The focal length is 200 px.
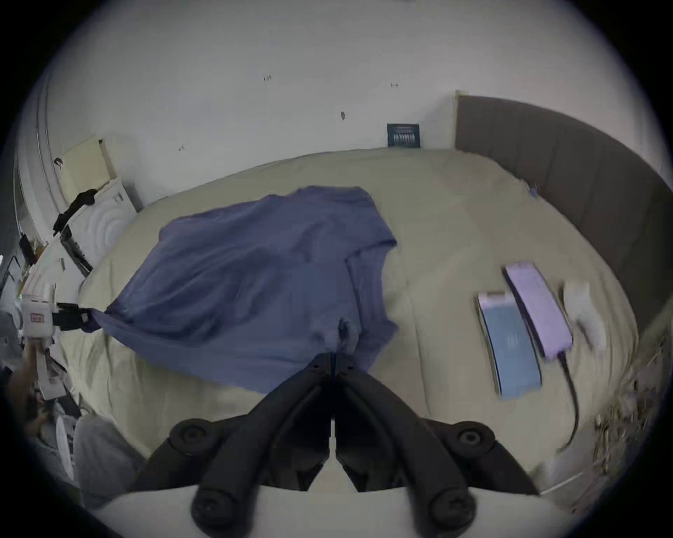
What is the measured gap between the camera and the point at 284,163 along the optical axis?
82.9cm

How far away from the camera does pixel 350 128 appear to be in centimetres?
85.3

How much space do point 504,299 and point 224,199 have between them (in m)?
0.781

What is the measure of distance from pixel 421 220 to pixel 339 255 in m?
0.182

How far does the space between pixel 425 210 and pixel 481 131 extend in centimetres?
63.4

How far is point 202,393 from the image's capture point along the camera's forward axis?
0.182 meters

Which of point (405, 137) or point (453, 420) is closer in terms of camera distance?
point (453, 420)

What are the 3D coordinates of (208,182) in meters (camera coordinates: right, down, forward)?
(-0.732, -0.497, 0.919)

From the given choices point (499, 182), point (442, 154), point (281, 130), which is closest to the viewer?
point (499, 182)

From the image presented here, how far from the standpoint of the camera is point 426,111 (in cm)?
75.6

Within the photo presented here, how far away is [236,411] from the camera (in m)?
0.167

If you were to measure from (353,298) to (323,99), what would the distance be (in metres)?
1.006

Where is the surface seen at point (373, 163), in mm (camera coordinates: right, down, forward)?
(127, -371, 624)

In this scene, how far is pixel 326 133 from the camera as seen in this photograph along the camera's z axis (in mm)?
869

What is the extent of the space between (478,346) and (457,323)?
40 millimetres

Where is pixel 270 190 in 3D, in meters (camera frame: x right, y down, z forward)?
(-0.202, -0.242, 0.561)

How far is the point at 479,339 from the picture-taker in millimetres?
188

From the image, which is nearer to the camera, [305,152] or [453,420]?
[453,420]

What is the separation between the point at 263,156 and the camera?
0.933 meters

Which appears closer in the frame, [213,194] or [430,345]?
[430,345]

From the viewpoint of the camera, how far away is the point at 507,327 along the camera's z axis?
0.609 feet

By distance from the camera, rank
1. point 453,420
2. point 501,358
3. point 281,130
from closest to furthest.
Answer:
1. point 453,420
2. point 501,358
3. point 281,130

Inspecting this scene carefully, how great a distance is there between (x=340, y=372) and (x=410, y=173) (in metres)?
0.580
